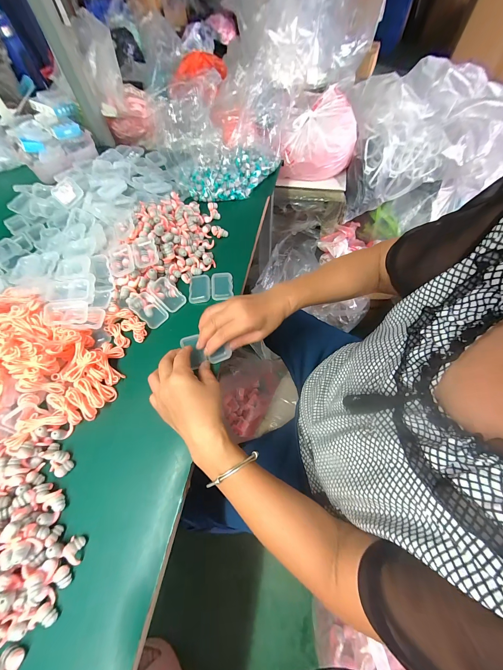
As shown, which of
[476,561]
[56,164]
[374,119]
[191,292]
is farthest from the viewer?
[374,119]

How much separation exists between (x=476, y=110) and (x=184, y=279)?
0.900 m

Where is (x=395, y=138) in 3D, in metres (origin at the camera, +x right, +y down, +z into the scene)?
(0.351, -0.472, 0.638)

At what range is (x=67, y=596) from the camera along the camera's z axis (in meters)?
0.230

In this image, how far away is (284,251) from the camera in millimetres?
902

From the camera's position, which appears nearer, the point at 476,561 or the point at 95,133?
the point at 476,561

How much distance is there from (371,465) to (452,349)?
136 millimetres

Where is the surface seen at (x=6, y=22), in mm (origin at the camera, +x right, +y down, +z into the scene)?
(-709, -895, 776)

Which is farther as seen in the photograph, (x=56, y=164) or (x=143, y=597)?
(x=56, y=164)

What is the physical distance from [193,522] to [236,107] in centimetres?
94.7

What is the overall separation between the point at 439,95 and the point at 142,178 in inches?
30.54

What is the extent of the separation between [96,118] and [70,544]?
0.908 metres

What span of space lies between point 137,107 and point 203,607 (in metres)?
1.399

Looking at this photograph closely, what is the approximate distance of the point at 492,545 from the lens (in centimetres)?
13.7

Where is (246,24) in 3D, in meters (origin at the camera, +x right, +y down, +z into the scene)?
(-0.016, -0.910, 0.798)

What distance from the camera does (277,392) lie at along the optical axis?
1.887ft

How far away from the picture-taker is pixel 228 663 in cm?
62.1

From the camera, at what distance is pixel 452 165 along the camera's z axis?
0.668 m

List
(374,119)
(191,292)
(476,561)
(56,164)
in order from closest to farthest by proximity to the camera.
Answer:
(476,561) < (191,292) < (56,164) < (374,119)

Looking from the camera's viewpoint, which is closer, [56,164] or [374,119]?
[56,164]

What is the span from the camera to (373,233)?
81.9 cm

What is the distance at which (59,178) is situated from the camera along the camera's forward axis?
0.569 meters

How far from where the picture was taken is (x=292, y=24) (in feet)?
2.227
